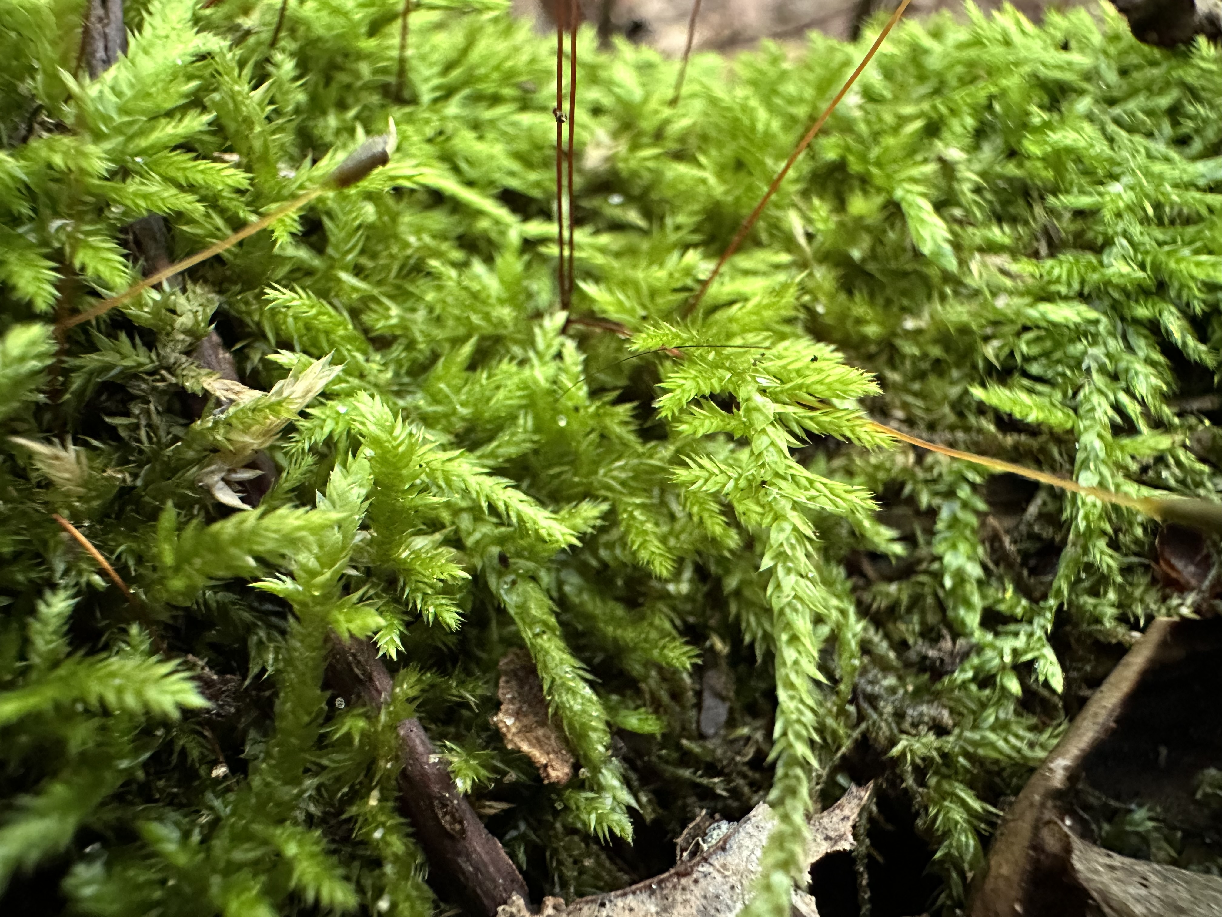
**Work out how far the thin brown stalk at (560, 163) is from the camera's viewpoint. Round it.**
4 centimeters

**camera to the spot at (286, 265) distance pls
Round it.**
4 centimeters

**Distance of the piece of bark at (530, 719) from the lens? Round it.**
3 centimeters

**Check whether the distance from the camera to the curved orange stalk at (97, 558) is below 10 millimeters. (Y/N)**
N

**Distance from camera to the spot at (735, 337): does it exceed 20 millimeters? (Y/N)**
Y

